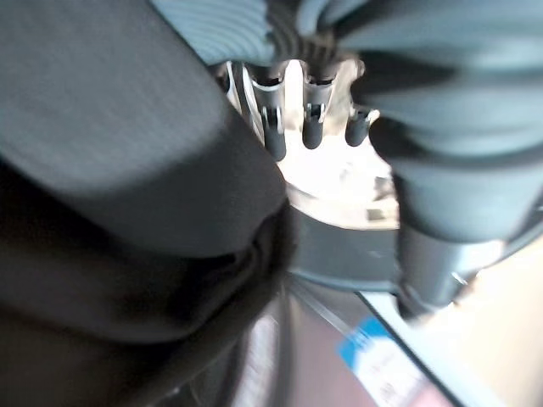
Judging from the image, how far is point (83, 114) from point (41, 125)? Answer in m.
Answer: 0.01 meters
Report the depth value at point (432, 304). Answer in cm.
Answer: 10 centimeters
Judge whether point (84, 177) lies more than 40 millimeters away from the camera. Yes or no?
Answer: Yes
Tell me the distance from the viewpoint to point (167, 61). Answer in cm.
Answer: 7 centimeters
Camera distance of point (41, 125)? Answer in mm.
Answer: 64 millimeters
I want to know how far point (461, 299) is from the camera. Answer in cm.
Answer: 10 centimeters
